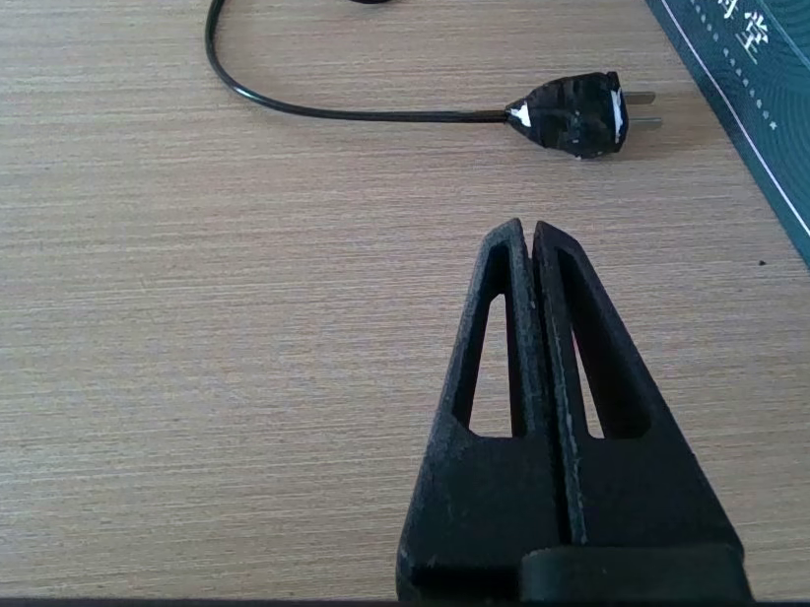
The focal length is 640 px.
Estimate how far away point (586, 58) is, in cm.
26.5
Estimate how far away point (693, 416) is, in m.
0.209
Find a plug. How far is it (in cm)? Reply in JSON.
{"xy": [572, 117], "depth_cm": 22.8}
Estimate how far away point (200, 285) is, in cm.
21.7
